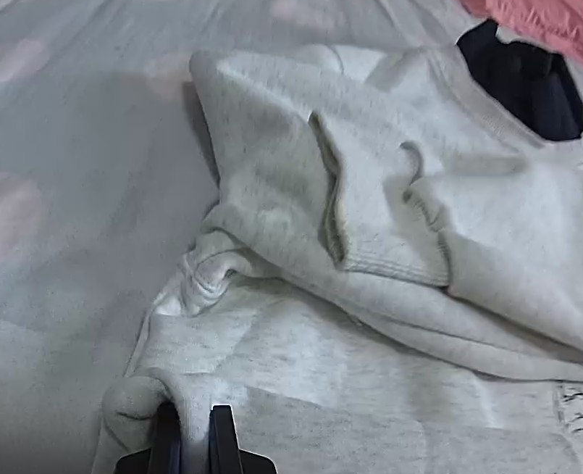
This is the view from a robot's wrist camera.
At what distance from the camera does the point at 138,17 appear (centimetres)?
about 33.9 centimetres
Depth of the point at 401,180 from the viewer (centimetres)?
about 19.6 centimetres
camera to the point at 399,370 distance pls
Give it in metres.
about 0.162 metres
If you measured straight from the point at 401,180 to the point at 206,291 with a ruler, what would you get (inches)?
about 4.0 inches
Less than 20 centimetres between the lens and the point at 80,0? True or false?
false
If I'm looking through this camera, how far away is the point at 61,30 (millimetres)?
about 309 millimetres
